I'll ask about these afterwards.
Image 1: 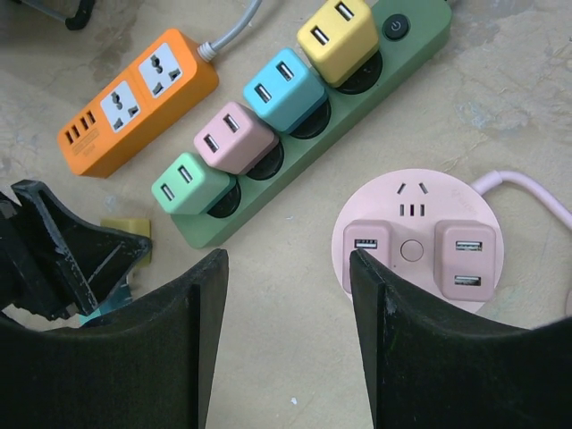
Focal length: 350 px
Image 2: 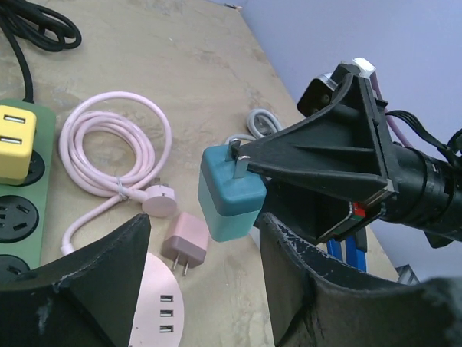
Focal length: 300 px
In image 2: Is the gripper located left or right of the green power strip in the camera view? right
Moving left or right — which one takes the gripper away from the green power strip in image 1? left
